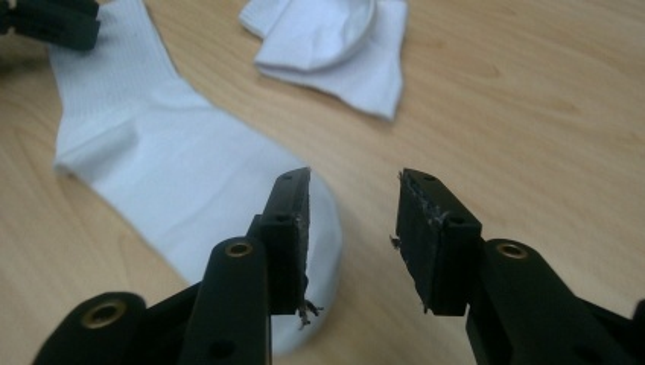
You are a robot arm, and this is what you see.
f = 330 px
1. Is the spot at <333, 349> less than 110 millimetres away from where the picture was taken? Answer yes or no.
no
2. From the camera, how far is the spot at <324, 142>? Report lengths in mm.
The spot at <324, 142> sits about 192 millimetres away.
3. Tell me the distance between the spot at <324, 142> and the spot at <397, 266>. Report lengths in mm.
About 80 millimetres.
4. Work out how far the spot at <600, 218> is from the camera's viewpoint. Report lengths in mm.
The spot at <600, 218> sits about 168 millimetres away.
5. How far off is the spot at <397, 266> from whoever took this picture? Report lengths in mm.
About 158 millimetres.
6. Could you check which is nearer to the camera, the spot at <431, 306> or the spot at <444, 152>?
The spot at <431, 306> is in front.
